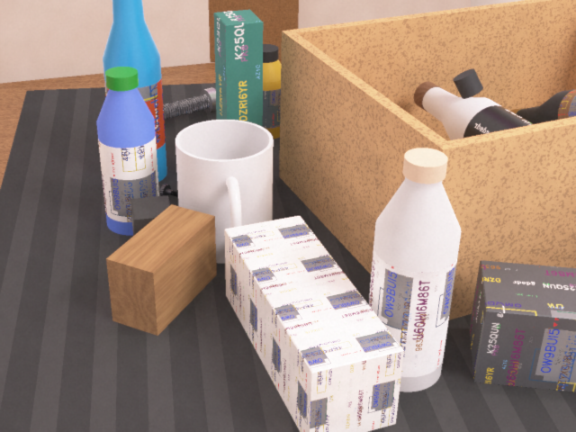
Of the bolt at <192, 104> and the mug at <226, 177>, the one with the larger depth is the bolt.
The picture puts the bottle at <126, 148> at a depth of 80.7 centimetres.
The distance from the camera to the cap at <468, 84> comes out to 86.4 centimetres.
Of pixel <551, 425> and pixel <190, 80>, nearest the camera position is pixel <551, 425>.
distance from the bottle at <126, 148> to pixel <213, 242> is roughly 12.6 centimetres
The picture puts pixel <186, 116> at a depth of 110.8 centimetres.
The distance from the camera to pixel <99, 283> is 78.2 centimetres.
